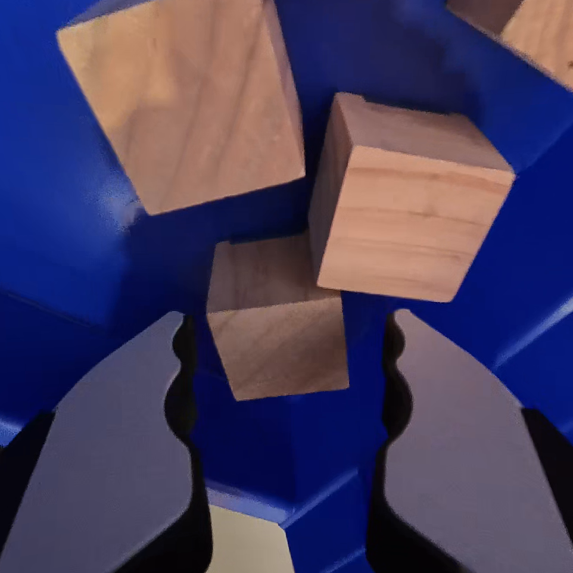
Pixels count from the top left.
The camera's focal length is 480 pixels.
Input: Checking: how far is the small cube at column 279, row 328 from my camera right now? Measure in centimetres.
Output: 13.8 cm
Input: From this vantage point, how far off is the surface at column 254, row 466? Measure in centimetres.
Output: 18.5 cm
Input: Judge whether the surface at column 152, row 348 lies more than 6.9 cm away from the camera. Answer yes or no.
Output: yes
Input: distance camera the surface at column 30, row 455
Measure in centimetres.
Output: 8.1 cm
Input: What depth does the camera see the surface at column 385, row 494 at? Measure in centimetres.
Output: 7.1 cm
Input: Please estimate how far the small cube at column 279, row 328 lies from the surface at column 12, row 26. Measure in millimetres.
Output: 101 mm
